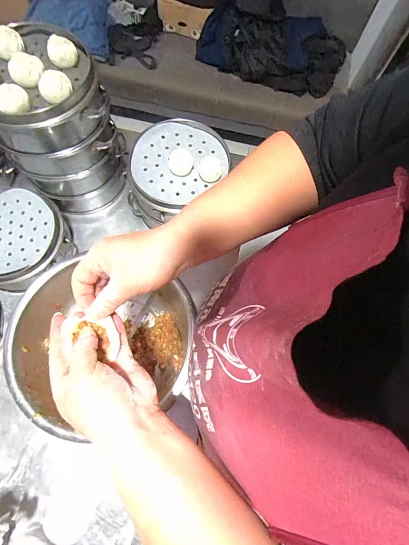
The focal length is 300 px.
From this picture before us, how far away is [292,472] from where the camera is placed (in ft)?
0.613

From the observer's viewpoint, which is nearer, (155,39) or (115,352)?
(115,352)

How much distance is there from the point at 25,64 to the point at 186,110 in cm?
128.3

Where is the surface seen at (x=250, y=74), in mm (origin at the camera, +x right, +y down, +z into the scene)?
(218, -942, 1407)

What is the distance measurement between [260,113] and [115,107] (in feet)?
2.840

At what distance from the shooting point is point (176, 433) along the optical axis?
0.265 m

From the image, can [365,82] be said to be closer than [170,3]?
No

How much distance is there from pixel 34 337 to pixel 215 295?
1.081ft

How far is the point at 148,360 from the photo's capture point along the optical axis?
53.5 cm

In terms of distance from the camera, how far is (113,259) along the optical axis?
0.281 meters

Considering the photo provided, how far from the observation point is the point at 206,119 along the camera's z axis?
1.571m

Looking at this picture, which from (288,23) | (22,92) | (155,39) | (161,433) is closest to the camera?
(161,433)

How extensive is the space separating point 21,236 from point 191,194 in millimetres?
333

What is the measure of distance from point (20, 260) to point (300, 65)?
59.48 inches

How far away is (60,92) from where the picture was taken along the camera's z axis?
0.417m

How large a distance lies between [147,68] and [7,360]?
1539 mm

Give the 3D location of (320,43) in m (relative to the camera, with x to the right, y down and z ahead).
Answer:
(0.542, -1.073, 1.384)

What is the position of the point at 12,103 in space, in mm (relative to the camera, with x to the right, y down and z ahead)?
(-261, -229, 401)

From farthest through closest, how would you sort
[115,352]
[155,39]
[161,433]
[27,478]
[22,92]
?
[155,39], [27,478], [22,92], [115,352], [161,433]

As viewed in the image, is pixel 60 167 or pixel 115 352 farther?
pixel 60 167

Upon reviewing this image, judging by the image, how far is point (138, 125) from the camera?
73.33 inches

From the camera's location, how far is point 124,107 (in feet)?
5.553

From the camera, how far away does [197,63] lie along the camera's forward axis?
150.5 cm
